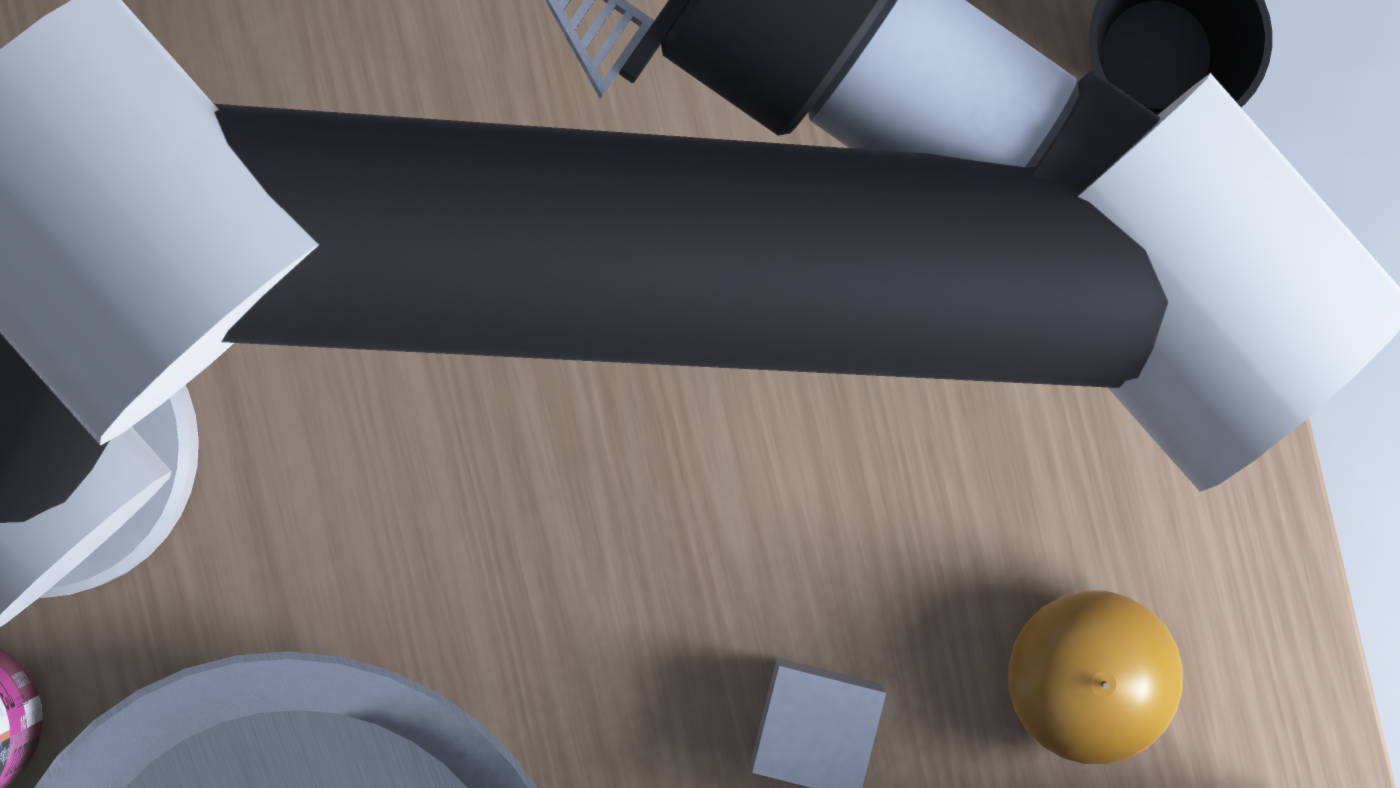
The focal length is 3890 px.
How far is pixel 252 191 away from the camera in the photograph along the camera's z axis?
113.3 centimetres

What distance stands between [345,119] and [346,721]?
1.558ft

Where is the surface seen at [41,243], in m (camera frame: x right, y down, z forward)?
(-0.189, -0.043, 1.114)

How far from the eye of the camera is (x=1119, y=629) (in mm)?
1533

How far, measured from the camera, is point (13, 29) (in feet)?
5.21

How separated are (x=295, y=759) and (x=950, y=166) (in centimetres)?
49.2

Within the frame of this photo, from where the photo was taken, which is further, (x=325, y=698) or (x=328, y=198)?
(x=325, y=698)

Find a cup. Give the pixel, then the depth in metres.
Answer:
(1180, 46), 1.584 metres

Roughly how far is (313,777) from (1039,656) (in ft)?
0.99

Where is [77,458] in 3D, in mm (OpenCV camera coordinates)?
(-212, 22, 1328)

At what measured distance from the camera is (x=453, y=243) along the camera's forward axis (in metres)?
1.15

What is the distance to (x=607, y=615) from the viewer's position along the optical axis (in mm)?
1591

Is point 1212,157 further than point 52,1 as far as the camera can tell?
No

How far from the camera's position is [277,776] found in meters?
1.59

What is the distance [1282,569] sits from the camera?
1.59 m

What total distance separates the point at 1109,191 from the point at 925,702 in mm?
417

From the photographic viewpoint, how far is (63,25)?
1122mm

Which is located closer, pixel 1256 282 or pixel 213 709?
pixel 1256 282
